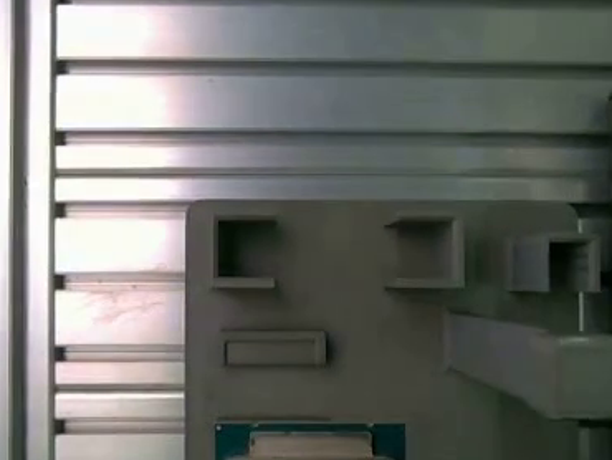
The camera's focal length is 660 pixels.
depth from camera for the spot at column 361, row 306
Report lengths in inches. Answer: 14.2
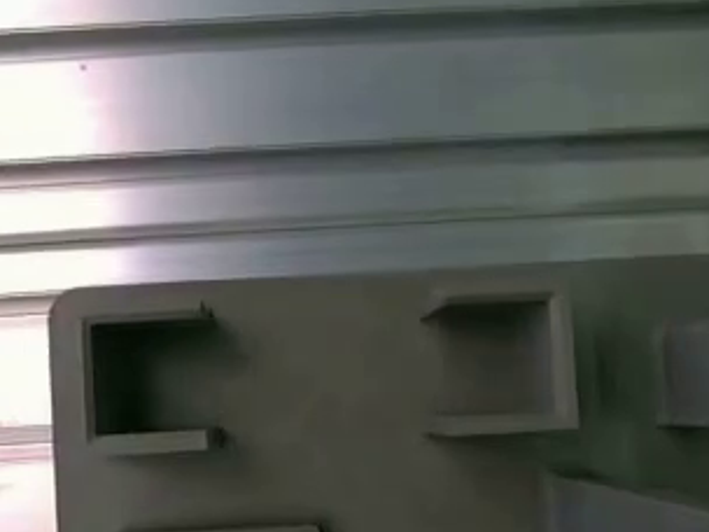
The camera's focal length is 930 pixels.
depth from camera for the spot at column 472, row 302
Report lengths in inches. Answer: 9.6
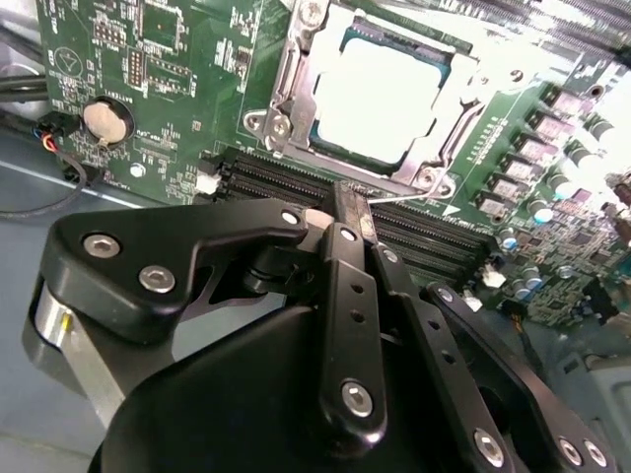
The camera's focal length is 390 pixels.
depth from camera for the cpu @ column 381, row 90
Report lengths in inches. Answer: 6.0
